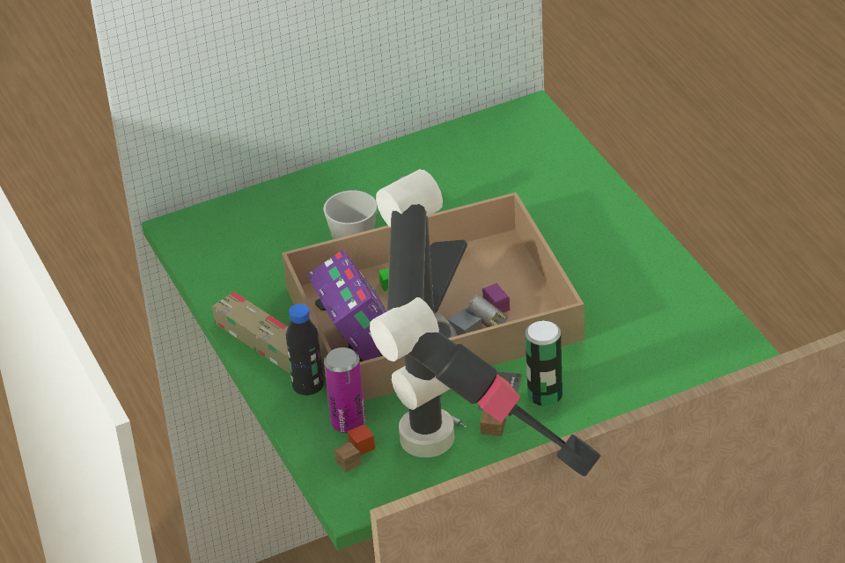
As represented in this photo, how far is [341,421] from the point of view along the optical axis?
139.24 inches

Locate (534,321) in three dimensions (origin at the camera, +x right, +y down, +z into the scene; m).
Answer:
(0.172, 0.062, 3.622)

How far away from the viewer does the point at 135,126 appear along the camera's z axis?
3.869 meters

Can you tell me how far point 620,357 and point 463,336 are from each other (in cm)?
25.3

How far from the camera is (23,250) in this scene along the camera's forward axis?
335.2cm

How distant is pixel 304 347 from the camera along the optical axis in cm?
355.9

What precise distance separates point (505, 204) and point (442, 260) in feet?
0.683

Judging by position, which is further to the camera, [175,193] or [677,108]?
[677,108]

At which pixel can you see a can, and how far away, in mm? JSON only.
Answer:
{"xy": [544, 363], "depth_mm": 3512}

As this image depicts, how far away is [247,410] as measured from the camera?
4.361 metres

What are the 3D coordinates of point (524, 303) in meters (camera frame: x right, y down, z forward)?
(0.162, 0.034, 3.753)

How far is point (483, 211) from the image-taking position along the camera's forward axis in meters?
3.848

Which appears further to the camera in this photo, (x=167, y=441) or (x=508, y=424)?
(x=167, y=441)

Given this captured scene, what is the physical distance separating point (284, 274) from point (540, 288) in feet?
1.355

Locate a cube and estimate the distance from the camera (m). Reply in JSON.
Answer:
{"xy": [348, 456], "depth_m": 3.478}

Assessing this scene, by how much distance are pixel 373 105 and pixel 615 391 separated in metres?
0.768

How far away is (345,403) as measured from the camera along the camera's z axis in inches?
138.18

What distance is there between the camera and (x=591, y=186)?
13.037ft

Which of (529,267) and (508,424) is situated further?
(529,267)
